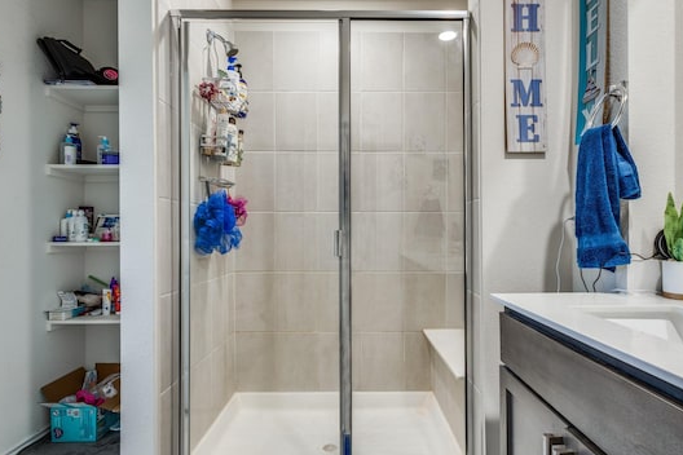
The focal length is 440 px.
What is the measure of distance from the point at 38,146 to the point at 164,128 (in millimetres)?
1027

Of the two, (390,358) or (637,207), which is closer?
(637,207)

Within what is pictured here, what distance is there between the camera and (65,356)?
8.07 ft

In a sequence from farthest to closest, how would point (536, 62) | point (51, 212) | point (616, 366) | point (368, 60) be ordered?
point (51, 212), point (368, 60), point (536, 62), point (616, 366)

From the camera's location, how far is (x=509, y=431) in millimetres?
1125

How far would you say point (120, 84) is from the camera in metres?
1.60

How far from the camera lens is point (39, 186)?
2.27 m

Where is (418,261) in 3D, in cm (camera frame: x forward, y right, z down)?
(190, 34, 15)

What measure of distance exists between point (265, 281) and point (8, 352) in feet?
4.04

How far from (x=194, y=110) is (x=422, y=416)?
5.43ft

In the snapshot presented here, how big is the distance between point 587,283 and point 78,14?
3012 mm

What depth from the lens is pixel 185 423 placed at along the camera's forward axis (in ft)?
5.87

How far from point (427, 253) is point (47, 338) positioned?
1.99m

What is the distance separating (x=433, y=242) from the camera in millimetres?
1862

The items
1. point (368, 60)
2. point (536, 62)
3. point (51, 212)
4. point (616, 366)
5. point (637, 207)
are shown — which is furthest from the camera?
point (51, 212)

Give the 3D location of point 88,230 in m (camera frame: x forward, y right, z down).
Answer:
(2.50, -1.41, 0.02)

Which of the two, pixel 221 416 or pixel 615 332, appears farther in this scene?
pixel 221 416

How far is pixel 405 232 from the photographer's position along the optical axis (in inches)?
74.3

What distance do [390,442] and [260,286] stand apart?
0.87 m

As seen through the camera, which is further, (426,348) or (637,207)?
(426,348)

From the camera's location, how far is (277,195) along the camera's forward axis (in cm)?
195

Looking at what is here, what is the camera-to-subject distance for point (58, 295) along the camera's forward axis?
239 cm

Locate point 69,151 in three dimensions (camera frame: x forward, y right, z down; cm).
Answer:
(236, -143, -40)
